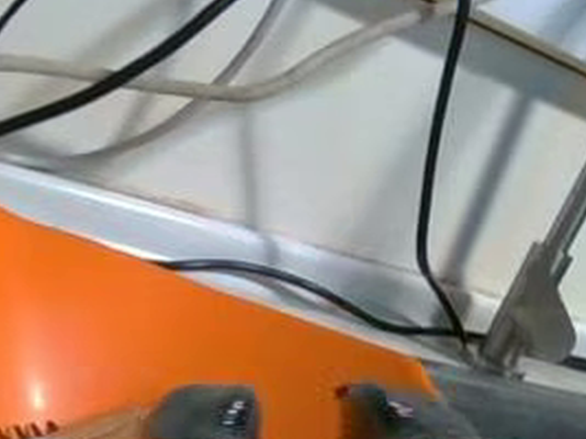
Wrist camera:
1. Camera distance of the surface at (x=451, y=53)? Reply in plain English.
The surface at (x=451, y=53) is at a depth of 46.4 cm.
2. Answer this for the image: the surface at (x=222, y=404) closer to the camera than the surface at (x=257, y=91)?
Yes
3. Under 100 cm from the camera, the surface at (x=113, y=117)?
Yes
4. For the surface at (x=255, y=339) and the surface at (x=200, y=73), which is farther from the camera? Reply in plain English.
Of the pair the surface at (x=255, y=339) and the surface at (x=200, y=73), the one farther out is the surface at (x=200, y=73).
